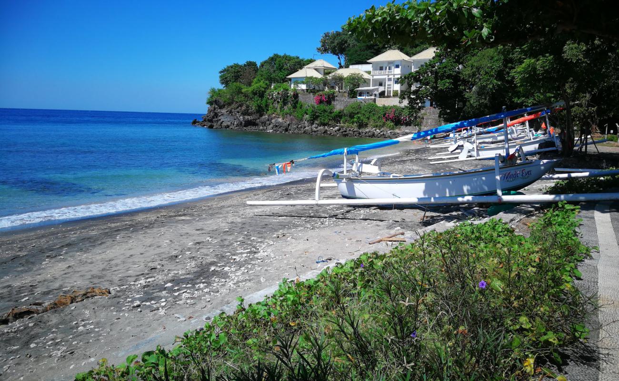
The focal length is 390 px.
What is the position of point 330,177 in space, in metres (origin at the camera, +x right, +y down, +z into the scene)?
(1.21, -0.77, 23.00)

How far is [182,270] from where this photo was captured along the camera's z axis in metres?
8.48

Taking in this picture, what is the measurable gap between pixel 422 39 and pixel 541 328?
8.28 metres

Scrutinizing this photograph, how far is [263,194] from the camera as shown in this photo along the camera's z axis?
18.3 meters

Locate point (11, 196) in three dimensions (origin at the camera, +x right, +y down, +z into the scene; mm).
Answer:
(-14299, 309, 18859)

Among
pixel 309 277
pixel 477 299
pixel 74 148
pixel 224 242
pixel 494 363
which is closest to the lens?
pixel 494 363

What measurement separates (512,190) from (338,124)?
57.3 metres

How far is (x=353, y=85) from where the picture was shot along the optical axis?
242 feet

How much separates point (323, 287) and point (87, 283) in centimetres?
581

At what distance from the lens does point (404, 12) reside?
9266mm

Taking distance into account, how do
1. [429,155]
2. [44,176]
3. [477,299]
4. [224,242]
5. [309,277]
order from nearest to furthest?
[477,299] → [309,277] → [224,242] → [44,176] → [429,155]

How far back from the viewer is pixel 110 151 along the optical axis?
4119 centimetres

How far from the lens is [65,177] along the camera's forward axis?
80.6 ft

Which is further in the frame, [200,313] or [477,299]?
[200,313]

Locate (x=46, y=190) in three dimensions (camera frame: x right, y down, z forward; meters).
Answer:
(-13.63, 0.01, 20.36)

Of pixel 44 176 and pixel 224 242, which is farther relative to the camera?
pixel 44 176

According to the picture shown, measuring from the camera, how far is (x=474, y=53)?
135 feet

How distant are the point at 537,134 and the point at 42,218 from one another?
89.5 ft

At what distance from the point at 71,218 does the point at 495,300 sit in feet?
51.9

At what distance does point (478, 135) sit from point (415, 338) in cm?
3273

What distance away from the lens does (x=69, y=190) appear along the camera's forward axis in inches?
814

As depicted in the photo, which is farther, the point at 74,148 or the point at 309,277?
the point at 74,148

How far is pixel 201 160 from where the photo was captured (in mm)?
34188
